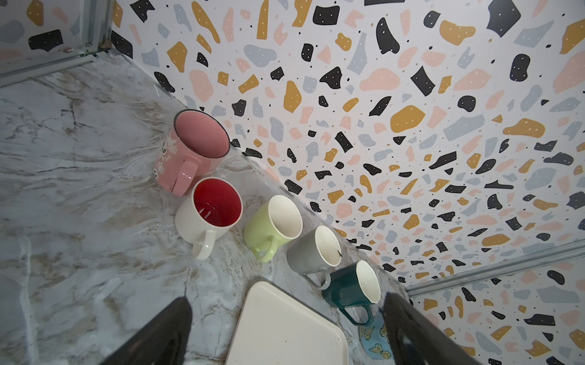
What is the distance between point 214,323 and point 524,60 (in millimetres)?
666

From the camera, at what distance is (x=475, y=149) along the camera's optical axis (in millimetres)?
469

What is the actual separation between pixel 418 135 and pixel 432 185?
155mm

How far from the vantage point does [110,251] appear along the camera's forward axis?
0.268m

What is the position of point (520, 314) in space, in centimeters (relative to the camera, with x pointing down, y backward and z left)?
(34.7, -61.0, -69.2)

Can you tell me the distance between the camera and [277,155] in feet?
1.823

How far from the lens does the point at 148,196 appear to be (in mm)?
330

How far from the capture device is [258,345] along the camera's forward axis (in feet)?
1.091

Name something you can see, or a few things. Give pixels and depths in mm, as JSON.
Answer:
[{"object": "red-lined mug", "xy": [210, 211], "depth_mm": 379}]

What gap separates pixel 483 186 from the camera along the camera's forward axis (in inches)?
20.63

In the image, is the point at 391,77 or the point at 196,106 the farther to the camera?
the point at 196,106

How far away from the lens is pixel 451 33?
0.352 metres

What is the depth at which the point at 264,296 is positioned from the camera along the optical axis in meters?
0.380

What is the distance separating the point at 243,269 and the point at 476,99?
55.3 centimetres

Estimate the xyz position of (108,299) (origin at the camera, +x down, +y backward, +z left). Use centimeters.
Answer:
(12.4, -24.7, 21.8)

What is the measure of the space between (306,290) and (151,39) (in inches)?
23.53

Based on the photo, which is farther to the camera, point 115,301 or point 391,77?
point 391,77

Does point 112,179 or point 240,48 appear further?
point 240,48
